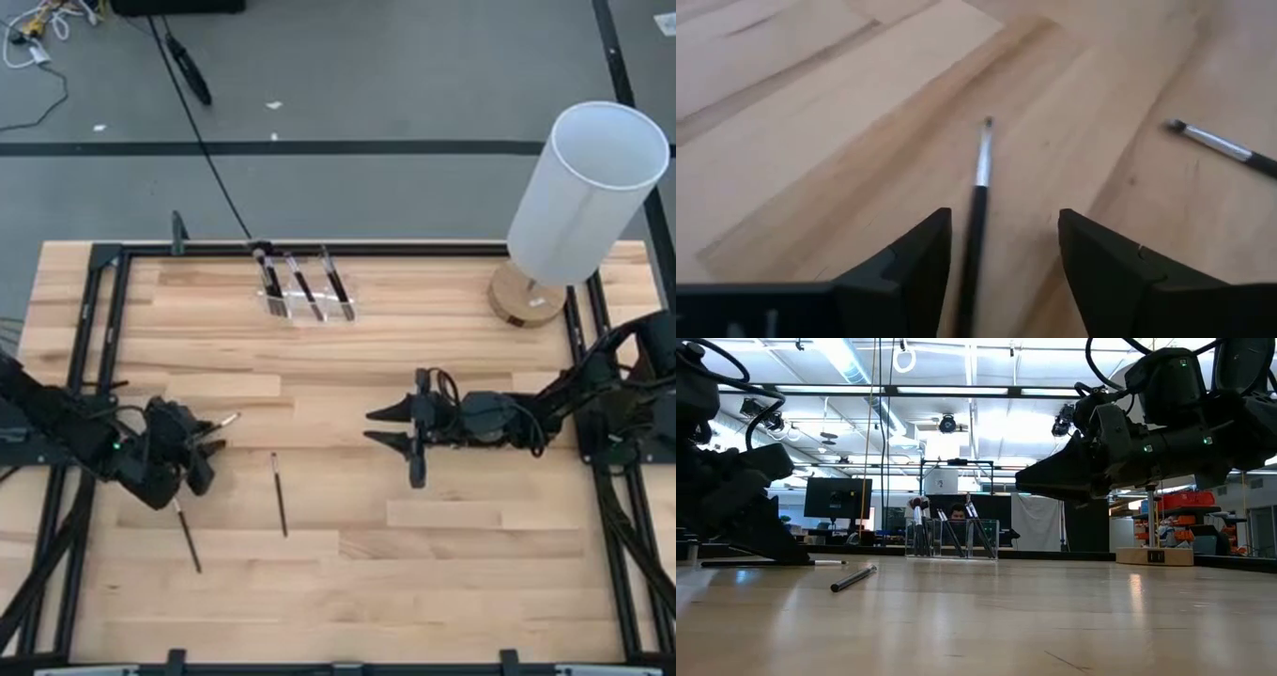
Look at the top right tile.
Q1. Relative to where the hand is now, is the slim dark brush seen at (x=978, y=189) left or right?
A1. left

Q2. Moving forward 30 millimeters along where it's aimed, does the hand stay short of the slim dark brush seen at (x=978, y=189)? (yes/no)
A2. no

